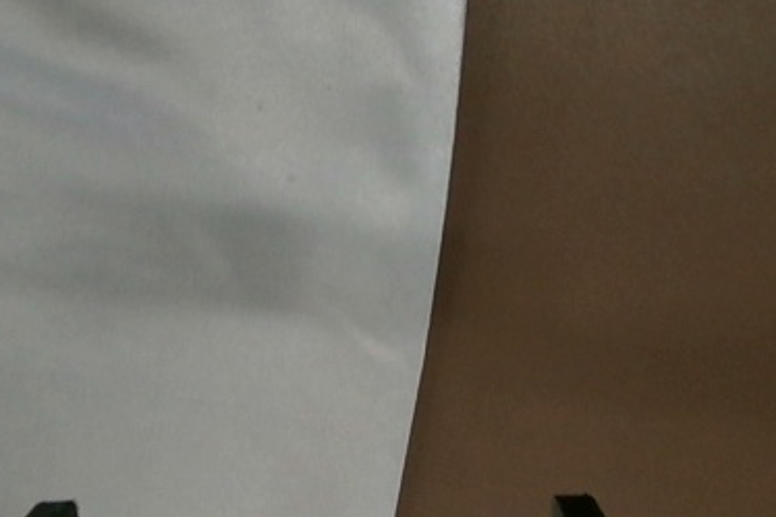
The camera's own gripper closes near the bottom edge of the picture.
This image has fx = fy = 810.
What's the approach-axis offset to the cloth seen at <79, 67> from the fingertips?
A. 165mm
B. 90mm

B.

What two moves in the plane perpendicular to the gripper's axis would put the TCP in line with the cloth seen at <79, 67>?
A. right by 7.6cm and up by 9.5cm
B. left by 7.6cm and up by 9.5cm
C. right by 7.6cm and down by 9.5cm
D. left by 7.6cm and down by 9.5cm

B.

